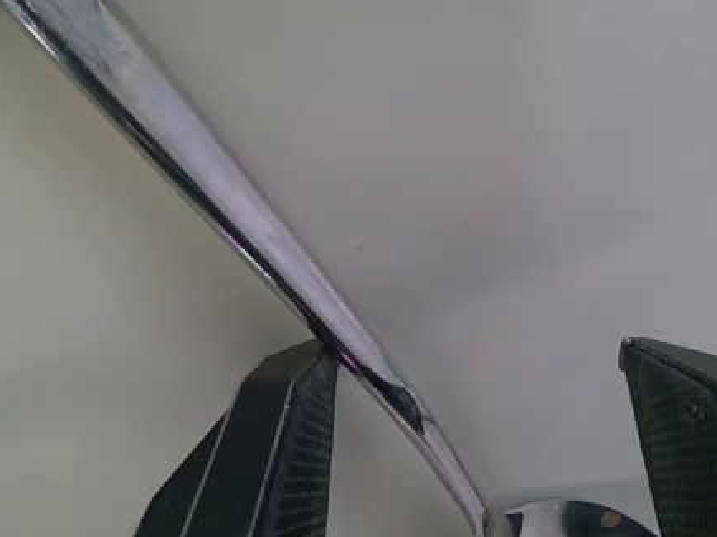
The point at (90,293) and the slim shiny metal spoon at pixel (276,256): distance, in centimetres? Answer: 2.5 cm
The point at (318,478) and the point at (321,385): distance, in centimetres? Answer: 1.3 cm
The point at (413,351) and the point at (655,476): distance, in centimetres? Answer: 4.1 cm
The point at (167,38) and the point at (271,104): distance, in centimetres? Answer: 1.7 cm
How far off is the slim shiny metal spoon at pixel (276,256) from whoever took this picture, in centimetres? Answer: 9.2 cm
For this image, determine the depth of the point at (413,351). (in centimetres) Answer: 10.8 cm
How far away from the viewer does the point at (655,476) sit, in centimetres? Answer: 8.8 cm
